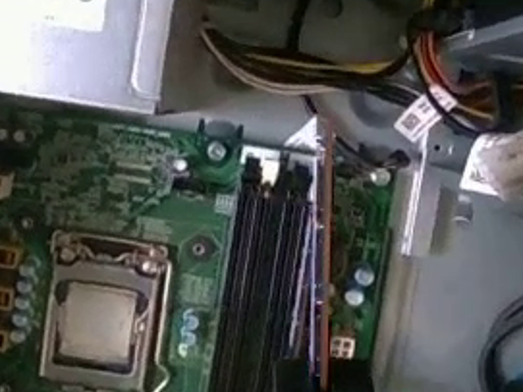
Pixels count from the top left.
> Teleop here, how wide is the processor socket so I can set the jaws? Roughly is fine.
5 cm.
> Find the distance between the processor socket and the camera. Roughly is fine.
33 cm.
